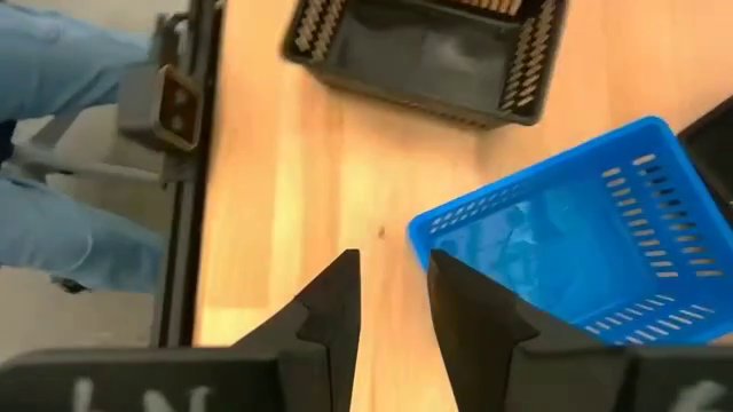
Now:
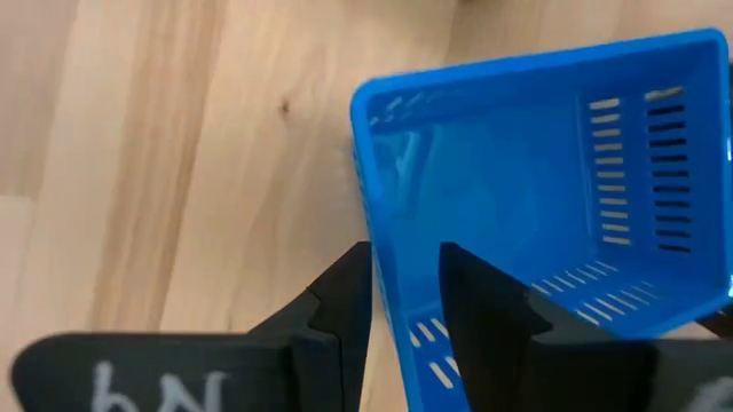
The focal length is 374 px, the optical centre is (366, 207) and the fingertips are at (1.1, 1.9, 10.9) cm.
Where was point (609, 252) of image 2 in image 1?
[666, 284]
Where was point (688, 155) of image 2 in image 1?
[680, 199]
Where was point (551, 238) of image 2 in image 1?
[611, 282]
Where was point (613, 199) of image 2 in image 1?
[647, 241]
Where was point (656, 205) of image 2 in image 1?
[679, 240]
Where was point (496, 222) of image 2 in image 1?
[553, 278]
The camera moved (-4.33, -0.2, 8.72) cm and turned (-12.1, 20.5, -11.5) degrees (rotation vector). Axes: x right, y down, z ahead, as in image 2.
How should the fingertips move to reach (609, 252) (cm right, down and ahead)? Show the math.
Match in image 1: (666, 284)
Lens distortion: small
Corrected for the turn = (666, 284) rotated by (12.1, -20.5, 11.5) degrees = (475, 232)
Parallax in x = 475 - 609 = -134 px
Pixels from centre = 475 - 366 = 109 px
Depth = (focal length * move right - pixels from centre * move ahead) / parallax = (374 * (-4.33) - 109 * 8.72) / (-134) = (-1619.42 - 950.48) / (-134) = -2569.9 / (-134) = 19.2 cm
Right of the camera: about 12.7 cm
Down from the camera: about 2.4 cm
Offset = (right, down, depth) - fingertips = (12.7, 2.4, 19.2) - (1.1, 1.9, 10.9) = (11.6, 0.5, 8.3) cm
Between the fingers? no
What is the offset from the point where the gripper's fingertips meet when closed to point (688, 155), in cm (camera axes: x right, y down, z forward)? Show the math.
Match in image 1: (680, 199)
Lens distortion: small
Corrected for the turn = (680, 199) rotated by (12.1, -20.5, 11.5) degrees = (504, 168)
Parallax in x = 504 - 688 = -184 px
Pixels from centre = 504 - 366 = 138 px
Depth = (focal length * move right - pixels from centre * move ahead) / parallax = (374 * (-4.33) - 138 * 8.72) / (-184) = (-1619.42 - 1203.36) / (-184) = -2822.78 / (-184) = 15.3 cm
Right of the camera: about 13.4 cm
Down from the camera: about -2.2 cm
Offset = (right, down, depth) - fingertips = (13.4, -2.2, 15.3) - (1.1, 1.9, 10.9) = (12.3, -4.1, 4.4) cm
Between the fingers? no
